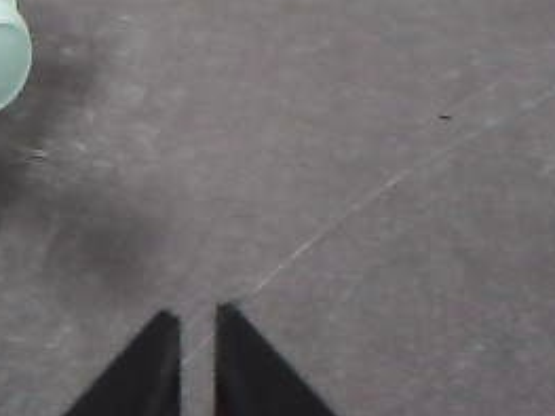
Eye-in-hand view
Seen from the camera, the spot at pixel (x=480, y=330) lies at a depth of 0.345 m.
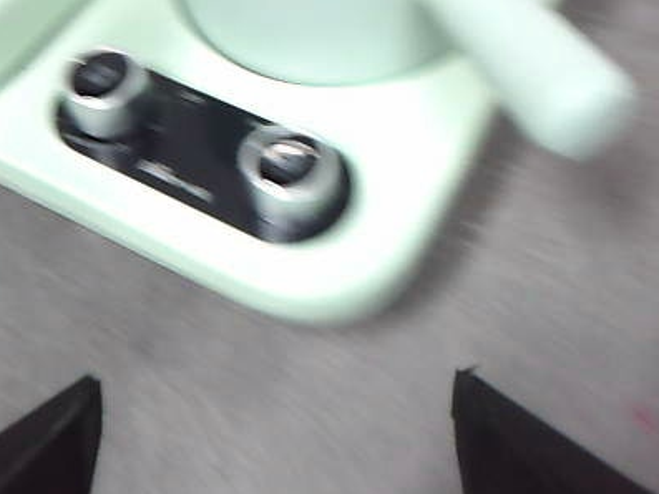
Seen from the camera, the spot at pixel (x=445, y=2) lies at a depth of 0.262 m.
